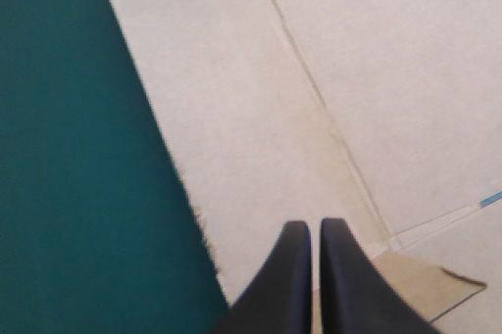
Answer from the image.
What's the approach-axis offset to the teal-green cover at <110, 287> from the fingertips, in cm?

About 14.1 centimetres.

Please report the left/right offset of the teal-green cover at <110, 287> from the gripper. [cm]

Roughly 12.1 centimetres left for the teal-green cover at <110, 287>.

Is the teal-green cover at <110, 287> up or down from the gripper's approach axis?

To aim directly at the teal-green cover at <110, 287>, the end effector must shift, in its own frame, down.

